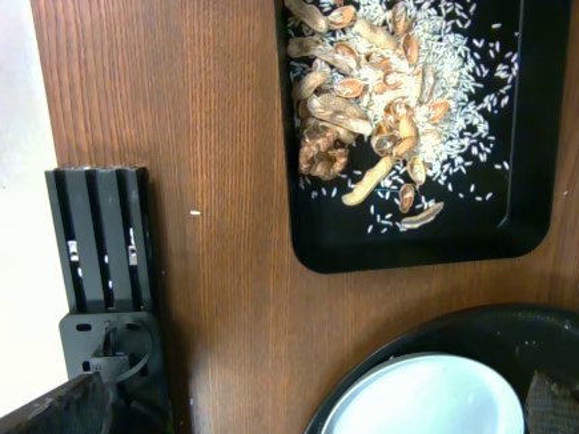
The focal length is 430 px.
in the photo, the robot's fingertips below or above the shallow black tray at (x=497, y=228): below
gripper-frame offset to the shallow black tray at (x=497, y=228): right 0.142 meters / down 0.071 meters / forward 0.246 meters
